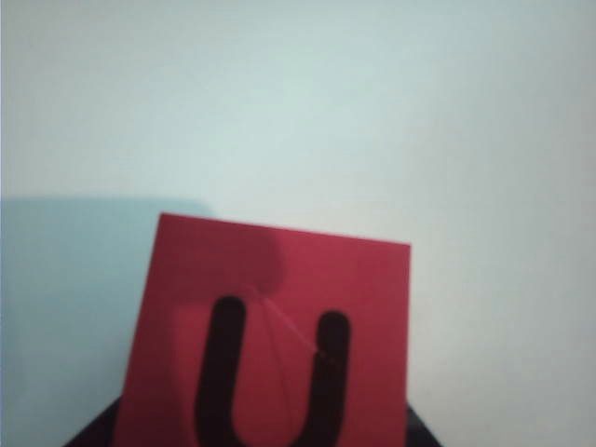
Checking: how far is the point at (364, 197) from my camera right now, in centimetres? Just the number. 13.8
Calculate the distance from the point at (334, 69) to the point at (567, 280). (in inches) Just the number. 4.1
